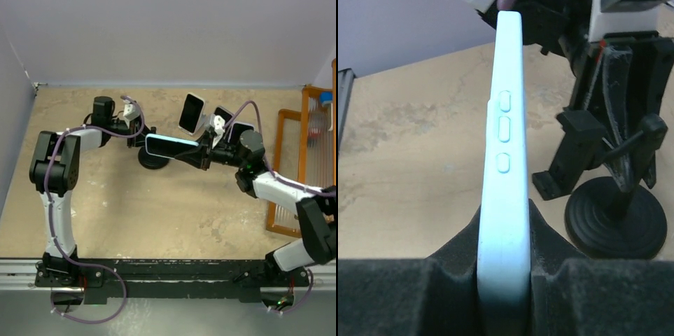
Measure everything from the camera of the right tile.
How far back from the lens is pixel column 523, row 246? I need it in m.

about 0.07 meters

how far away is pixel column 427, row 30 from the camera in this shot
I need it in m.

about 0.65 meters

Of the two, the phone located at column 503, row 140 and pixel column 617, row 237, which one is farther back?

pixel column 617, row 237

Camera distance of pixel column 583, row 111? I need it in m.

about 0.27 meters

